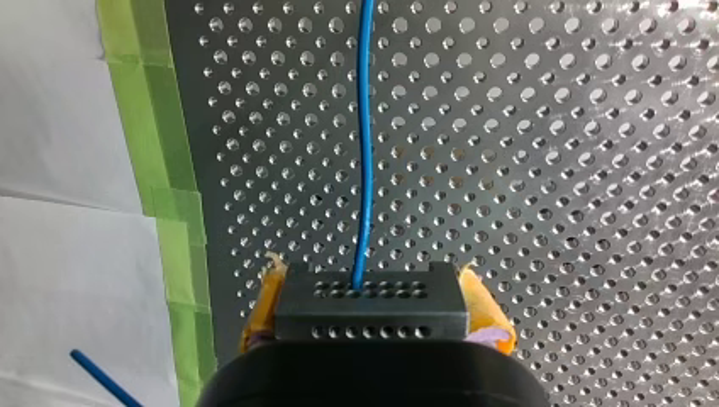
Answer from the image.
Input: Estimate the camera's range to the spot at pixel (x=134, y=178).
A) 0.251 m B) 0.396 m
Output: B
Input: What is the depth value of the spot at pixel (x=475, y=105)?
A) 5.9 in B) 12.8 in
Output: B
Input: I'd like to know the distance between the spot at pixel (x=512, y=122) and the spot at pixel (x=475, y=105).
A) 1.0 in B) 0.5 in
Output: A
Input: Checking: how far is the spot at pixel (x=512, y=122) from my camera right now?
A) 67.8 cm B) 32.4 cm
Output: B
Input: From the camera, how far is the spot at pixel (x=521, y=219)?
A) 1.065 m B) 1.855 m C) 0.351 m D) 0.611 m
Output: C
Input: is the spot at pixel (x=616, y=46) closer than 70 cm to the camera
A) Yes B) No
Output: A
